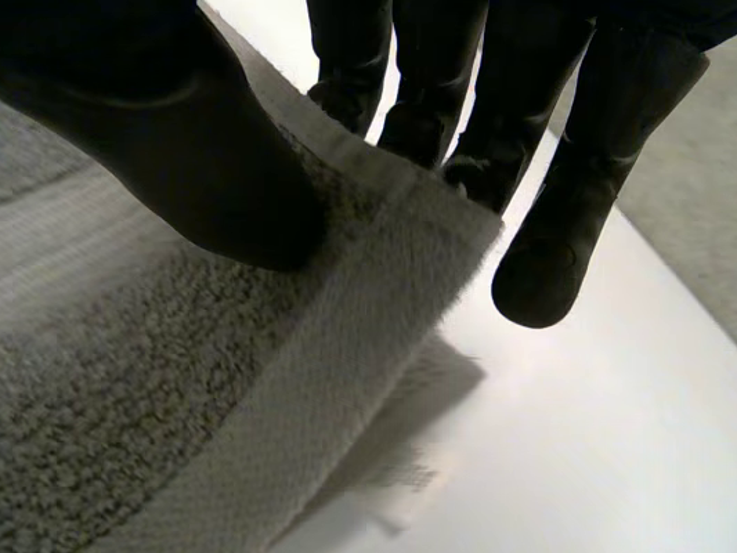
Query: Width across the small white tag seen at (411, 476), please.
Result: 25 mm.
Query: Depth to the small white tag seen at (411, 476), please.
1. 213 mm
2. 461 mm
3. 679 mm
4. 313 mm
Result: 1. 213 mm
